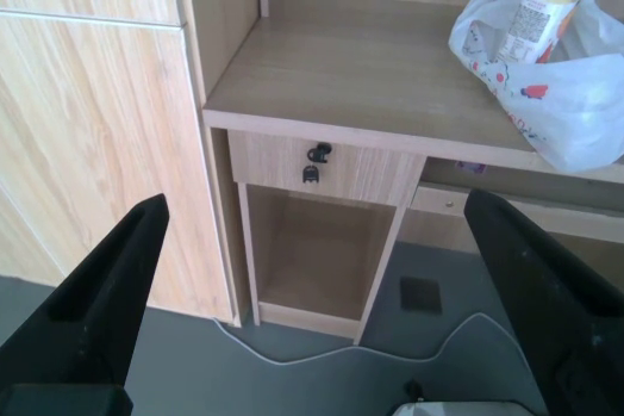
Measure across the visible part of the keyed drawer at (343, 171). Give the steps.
Real span ≈ 27.1 cm
Edge pixels: (231, 156), (413, 181)
Apparent span = √((413 - 231)² + (181 - 156)²) = 184 px
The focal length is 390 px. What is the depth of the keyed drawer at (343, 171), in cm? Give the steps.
Distance = focal length · real span / apparent span = 390 · 27.1 / 184 = 57.4 cm
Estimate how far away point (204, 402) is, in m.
0.933
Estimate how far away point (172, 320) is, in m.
1.058
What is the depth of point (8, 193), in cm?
73.5
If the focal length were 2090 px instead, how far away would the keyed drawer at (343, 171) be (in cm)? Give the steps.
Distance = focal length · real span / apparent span = 2090 · 27.1 / 184 = 307.8 cm
